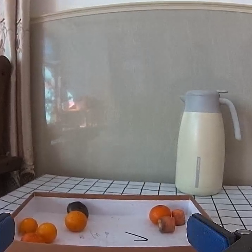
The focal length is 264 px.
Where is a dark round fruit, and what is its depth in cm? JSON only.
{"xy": [77, 208], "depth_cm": 49.9}
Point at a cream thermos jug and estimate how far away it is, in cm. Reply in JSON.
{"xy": [202, 143], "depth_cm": 62.9}
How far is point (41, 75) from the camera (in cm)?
87.8
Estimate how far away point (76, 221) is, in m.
0.453
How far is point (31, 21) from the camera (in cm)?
85.7
